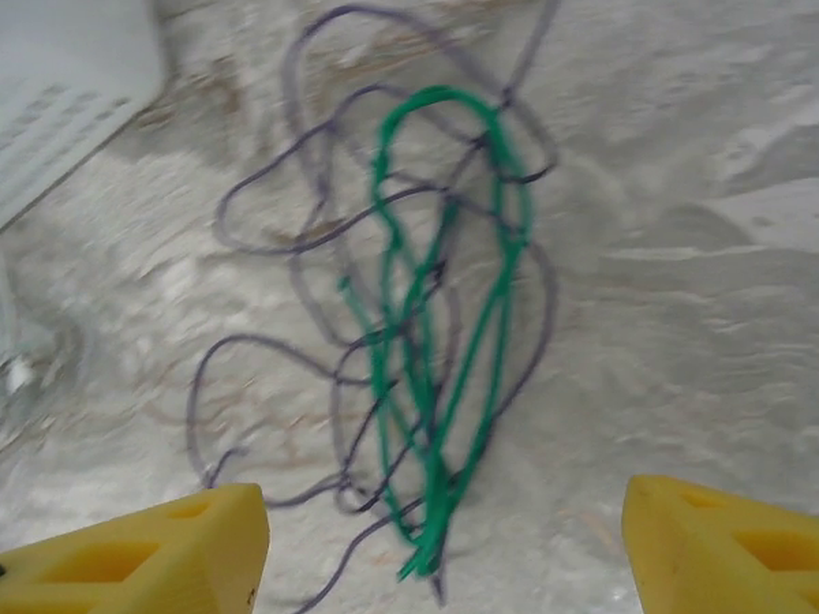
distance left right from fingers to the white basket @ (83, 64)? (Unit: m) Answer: 0.137 meters left
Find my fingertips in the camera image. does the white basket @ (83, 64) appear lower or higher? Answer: higher
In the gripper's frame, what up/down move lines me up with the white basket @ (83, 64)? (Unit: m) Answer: 0.069 meters up
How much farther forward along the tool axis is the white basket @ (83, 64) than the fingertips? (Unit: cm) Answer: about 15.4 centimeters
